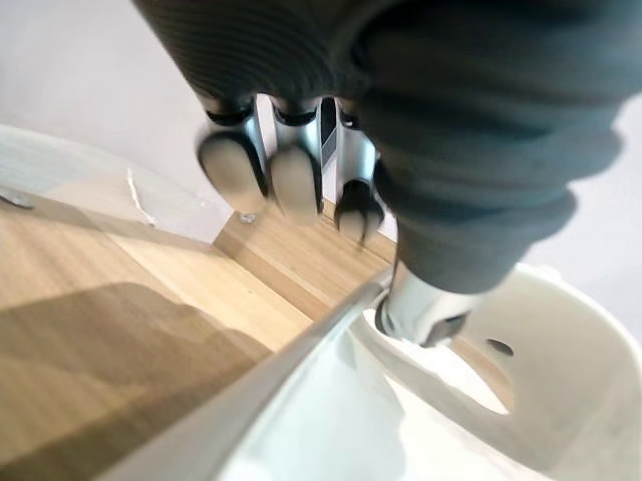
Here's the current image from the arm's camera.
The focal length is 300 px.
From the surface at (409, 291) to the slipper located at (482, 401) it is 4.2 inches.
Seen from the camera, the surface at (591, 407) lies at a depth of 4.5 inches.
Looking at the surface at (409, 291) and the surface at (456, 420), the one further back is the surface at (456, 420).
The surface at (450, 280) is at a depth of 2.7 inches.
